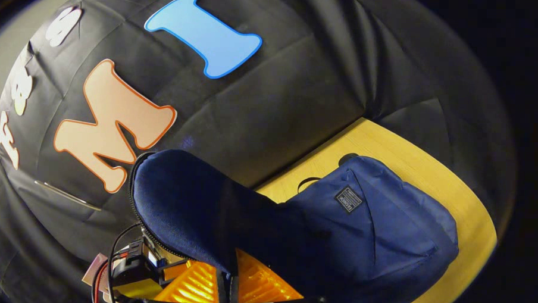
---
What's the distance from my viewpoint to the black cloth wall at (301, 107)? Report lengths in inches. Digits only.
18.7
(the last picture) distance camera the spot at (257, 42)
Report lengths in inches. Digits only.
14.8
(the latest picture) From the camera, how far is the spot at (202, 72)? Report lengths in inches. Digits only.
15.1
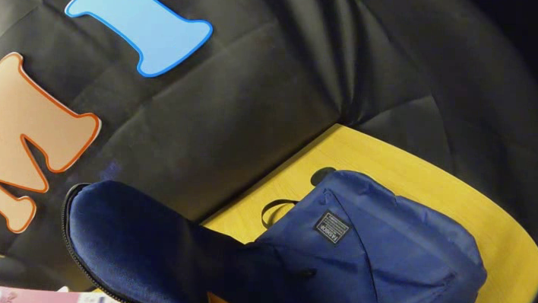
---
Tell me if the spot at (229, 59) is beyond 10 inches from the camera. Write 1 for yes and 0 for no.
1
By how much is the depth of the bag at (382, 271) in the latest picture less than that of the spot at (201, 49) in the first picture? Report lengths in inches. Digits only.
5.8
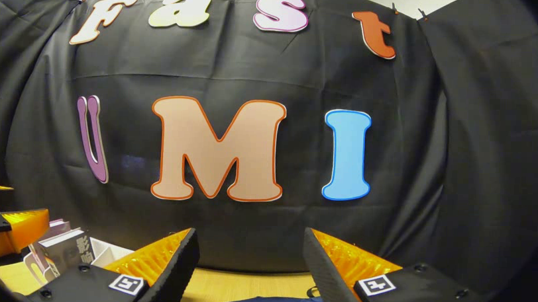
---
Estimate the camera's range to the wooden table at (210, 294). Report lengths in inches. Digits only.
18.9
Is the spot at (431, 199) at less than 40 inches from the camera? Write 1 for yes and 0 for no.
1
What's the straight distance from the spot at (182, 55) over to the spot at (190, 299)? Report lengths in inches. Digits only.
32.9
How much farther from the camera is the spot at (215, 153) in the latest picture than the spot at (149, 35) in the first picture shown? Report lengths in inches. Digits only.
9.0
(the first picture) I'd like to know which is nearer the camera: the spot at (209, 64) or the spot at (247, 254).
spot at (247, 254)
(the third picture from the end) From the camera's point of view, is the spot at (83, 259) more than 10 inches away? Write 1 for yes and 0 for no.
1
